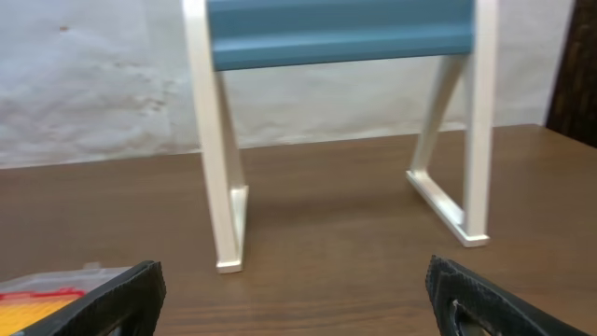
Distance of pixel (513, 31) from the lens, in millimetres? 604
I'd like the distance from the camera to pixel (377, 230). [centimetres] 39.5
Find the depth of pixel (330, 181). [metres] 0.509
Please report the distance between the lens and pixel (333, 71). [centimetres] 59.9
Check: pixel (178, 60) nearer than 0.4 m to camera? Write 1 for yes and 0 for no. 0
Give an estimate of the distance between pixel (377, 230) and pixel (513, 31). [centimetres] 52.6
